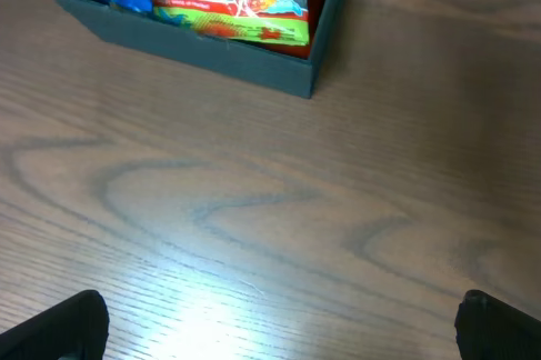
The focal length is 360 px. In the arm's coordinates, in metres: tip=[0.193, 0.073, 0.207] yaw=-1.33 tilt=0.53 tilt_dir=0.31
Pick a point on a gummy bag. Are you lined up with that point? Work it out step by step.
Gummy bag: at (247, 15)
Going straight down, the gripper lands at: (291, 253)
Offset right in the image ≈ -0.027 m
Offset up in the image ≈ 0.163 m
Image right, in the arm's axes = (cos(yaw), sin(yaw)) = (cos(-1.33), sin(-1.33)) = (0.238, -0.971)
Image up, in the arm's axes = (-sin(yaw), cos(yaw)) = (0.971, 0.238)
Move = offset right * image right + offset up * image up = -0.027 * (0.238, -0.971) + 0.163 * (0.971, 0.238) = (0.152, 0.065) m
Goal = tip + move = (0.193, 0.073) + (0.152, 0.065) = (0.345, 0.138) m
Distance to move = sqrt(0.152^2 + 0.065^2) = 0.165 m
Lined up (within 0.02 m)? 0.165 >= 0.02, so no
